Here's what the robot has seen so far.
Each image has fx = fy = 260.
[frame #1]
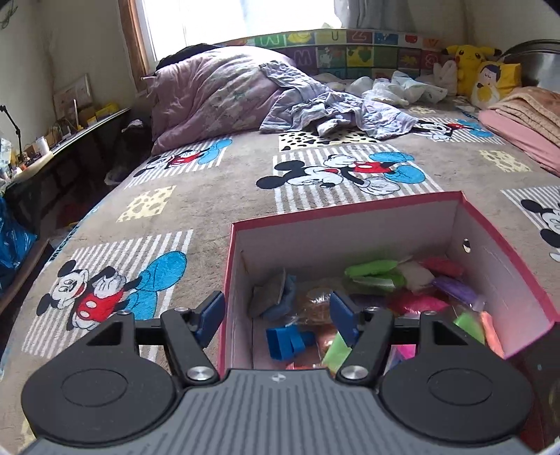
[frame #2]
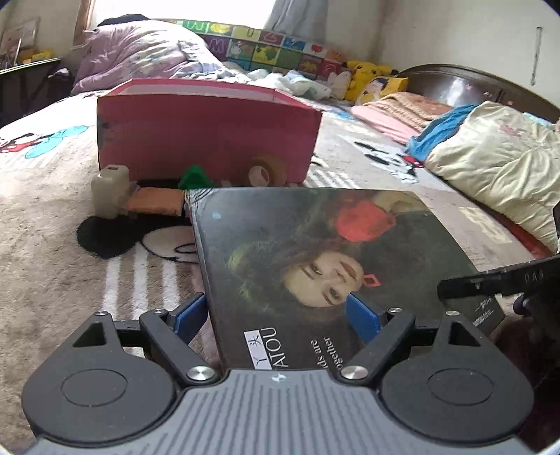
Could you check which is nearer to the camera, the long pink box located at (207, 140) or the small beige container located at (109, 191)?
Looks like the small beige container.
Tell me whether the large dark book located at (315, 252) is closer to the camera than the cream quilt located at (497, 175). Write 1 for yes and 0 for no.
1
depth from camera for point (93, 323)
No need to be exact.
About 8cm from the camera.
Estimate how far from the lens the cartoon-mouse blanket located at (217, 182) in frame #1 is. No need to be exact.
That's 61cm.
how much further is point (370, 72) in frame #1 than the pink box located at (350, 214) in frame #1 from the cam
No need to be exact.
My estimate is 101cm.
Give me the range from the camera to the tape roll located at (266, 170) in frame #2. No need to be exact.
29cm.
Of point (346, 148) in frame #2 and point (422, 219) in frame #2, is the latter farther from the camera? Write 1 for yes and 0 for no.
0
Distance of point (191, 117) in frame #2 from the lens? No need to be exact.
Point (191, 117) in frame #2 sits about 26cm away.
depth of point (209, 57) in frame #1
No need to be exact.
The camera is 94cm from point (209, 57) in frame #1.
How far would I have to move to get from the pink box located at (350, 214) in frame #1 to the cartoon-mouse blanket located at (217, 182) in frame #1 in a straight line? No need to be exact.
That's roughly 42cm.
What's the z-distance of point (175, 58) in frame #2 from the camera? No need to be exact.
Maybe 96cm.
